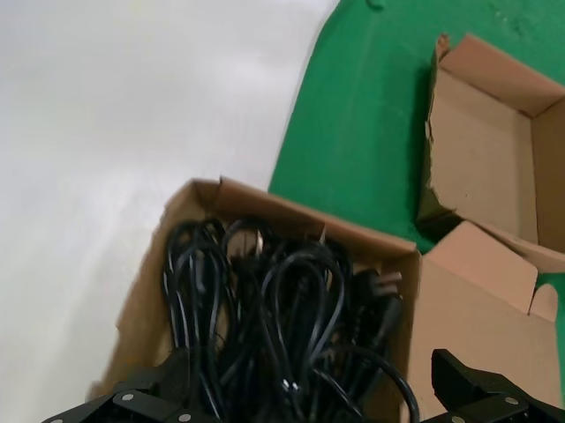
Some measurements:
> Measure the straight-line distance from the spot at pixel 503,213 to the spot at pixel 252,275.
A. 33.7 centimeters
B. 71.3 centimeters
A. 33.7 centimeters
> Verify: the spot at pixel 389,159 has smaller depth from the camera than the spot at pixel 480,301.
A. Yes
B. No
B. No
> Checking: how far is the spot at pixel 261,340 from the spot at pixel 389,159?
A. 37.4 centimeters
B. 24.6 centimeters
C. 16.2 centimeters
B. 24.6 centimeters
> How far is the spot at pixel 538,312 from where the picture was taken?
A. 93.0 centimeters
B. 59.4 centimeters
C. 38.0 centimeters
C. 38.0 centimeters
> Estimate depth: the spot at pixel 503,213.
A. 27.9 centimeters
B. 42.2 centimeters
B. 42.2 centimeters
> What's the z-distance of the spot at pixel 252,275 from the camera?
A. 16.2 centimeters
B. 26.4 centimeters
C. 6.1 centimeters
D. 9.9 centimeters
B. 26.4 centimeters
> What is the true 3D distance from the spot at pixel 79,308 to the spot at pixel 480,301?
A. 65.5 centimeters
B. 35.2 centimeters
B. 35.2 centimeters
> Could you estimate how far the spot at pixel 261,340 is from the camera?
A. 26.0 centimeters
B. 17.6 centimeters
A. 26.0 centimeters
